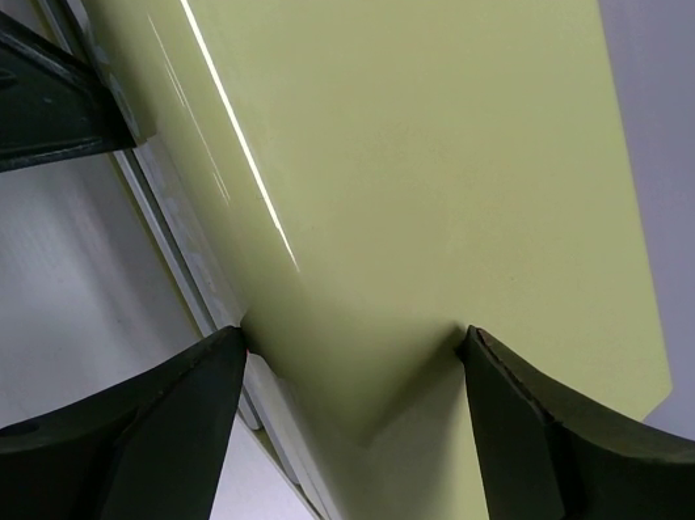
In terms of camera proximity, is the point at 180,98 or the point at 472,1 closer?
the point at 180,98

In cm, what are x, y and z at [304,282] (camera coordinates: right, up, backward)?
(-1.0, -0.5, -12.4)

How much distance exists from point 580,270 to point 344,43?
0.10m

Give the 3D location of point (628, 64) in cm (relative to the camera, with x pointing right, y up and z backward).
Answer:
(19.8, 13.7, -35.3)

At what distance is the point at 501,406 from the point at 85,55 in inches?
6.19

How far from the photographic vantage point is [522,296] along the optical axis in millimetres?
153

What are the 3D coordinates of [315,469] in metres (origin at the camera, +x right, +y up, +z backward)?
(-0.009, -0.060, -0.145)

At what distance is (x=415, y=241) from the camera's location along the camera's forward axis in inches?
5.31

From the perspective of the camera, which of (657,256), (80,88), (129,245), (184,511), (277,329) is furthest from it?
(657,256)

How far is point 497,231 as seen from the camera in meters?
0.15

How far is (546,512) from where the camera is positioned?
0.256 feet

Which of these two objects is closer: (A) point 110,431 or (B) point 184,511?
(A) point 110,431

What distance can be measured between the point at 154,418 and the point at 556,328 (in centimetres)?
12.4

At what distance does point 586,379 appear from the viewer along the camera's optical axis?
17.2cm

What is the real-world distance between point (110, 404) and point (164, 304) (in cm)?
23.0

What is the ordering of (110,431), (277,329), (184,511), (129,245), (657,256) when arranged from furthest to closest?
1. (657,256)
2. (129,245)
3. (277,329)
4. (184,511)
5. (110,431)

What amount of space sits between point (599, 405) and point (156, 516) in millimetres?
81

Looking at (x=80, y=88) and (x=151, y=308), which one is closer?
(x=80, y=88)

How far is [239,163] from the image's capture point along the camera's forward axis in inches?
4.56

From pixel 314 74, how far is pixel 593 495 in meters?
0.10

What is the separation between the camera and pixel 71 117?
0.15 meters

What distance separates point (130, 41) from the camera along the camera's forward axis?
112 mm

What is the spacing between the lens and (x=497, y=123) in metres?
0.14
